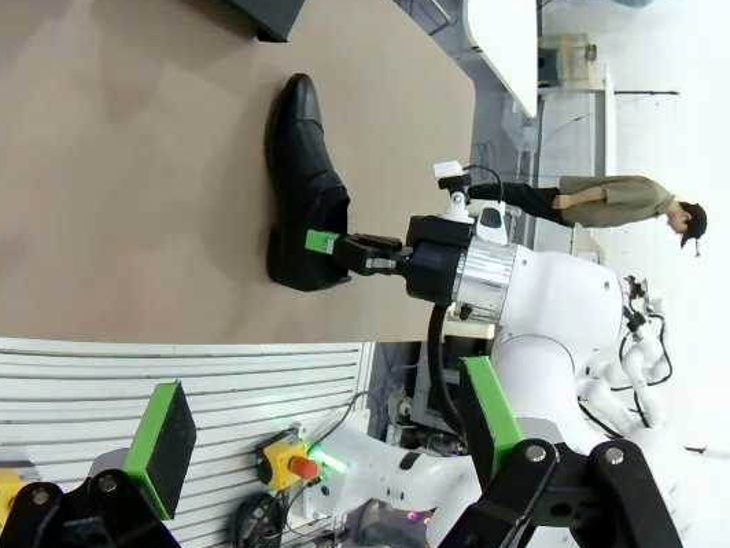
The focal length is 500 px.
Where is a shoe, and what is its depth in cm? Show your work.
Location: (312, 198)
Opposite edges: (305, 76), (309, 290)
Apparent size = sqrt((309 - 305)^2 + (290 - 76)^2) = 214 px
True size: about 27.1 cm
Distance from the camera = focal length * true size / apparent size = 500 * 27.1 / 214 = 63.3 cm
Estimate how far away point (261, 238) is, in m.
0.628
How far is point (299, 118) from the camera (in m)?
0.602
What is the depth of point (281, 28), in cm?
53.4
